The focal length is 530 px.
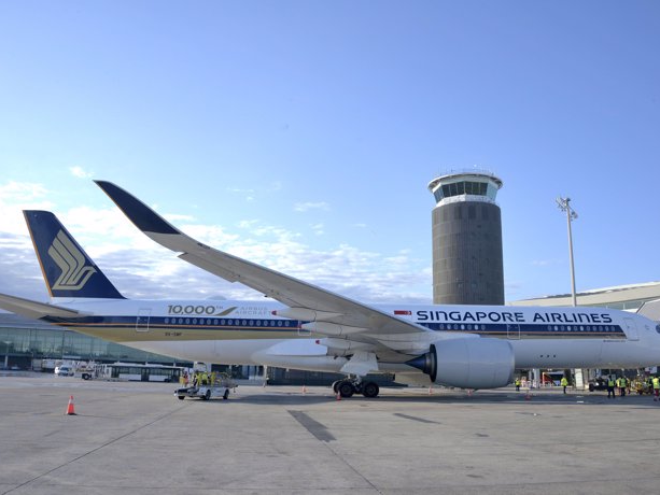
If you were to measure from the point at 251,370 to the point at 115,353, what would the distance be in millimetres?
24150

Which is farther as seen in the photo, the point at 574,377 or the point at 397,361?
the point at 574,377

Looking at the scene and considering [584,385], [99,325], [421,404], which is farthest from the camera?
[584,385]

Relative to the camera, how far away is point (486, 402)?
58.5 feet

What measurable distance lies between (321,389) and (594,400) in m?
17.0

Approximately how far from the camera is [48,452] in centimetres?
683

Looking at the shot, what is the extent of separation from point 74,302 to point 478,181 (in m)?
49.7

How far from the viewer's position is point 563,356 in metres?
20.8

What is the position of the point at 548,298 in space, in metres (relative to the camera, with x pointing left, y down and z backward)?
(-27.19, 6.36, -65.07)

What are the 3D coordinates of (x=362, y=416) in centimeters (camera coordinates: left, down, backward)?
(-76, 399, -1237)

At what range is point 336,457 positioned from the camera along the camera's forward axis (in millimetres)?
6847

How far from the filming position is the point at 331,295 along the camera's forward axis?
1544 centimetres

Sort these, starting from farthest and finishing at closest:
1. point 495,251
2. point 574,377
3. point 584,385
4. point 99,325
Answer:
point 495,251 → point 574,377 → point 584,385 → point 99,325

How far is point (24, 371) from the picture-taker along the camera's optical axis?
63.0 meters

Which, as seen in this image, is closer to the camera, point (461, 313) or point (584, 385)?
point (461, 313)

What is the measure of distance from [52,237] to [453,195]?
49.0 metres

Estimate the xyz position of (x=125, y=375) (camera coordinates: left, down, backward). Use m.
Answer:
(18.84, 11.76, -48.69)

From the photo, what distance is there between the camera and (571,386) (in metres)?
36.3

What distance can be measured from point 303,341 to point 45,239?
1101cm

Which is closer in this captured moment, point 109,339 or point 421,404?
point 421,404

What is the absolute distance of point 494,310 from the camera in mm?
21283

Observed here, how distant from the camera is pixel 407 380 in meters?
19.7

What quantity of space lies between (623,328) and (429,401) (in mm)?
9396
